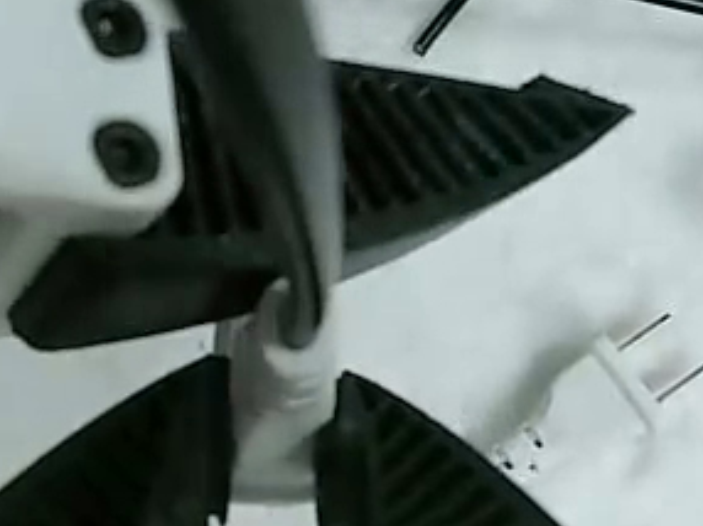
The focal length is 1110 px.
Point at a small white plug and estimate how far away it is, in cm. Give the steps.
Pixel: (600, 406)
Opposite edges: (564, 371), (632, 439)
Apparent size = sqrt((632 - 564)**2 + (439 - 371)**2) = 96 px
Physical size ~ 1.9 cm
Depth = focal length * physical size / apparent size = 1110 * 1.9 / 96 = 22.0 cm
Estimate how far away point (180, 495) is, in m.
0.115
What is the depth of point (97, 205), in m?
0.081
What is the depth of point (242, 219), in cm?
9.9
